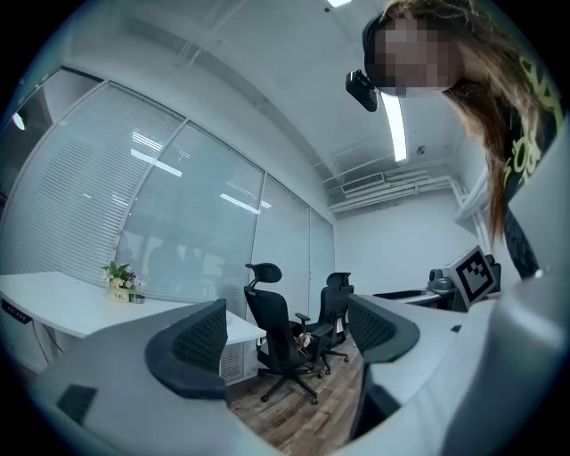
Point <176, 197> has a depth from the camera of 862 mm.
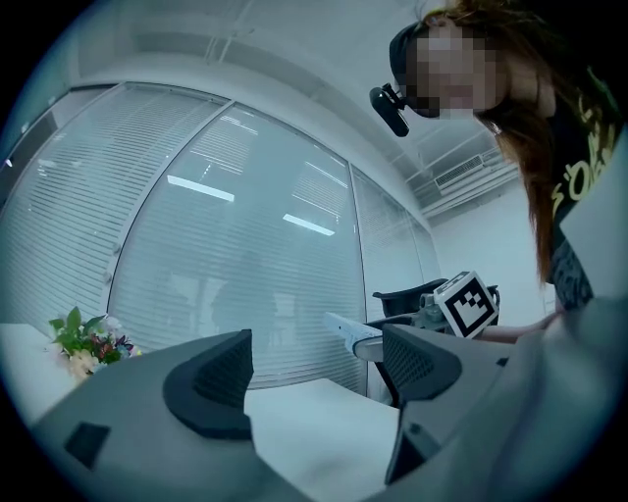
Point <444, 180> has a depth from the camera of 1807 mm.
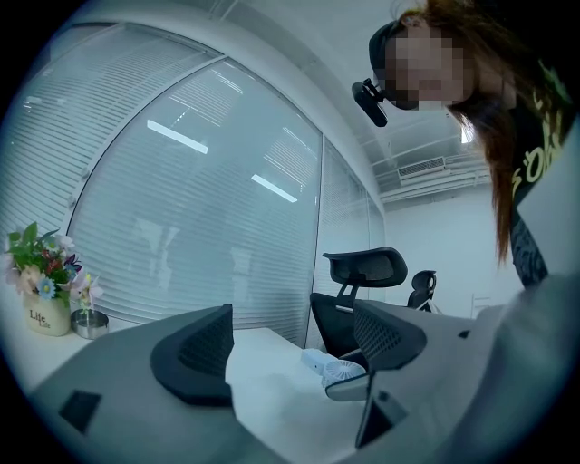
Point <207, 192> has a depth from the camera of 458 mm.
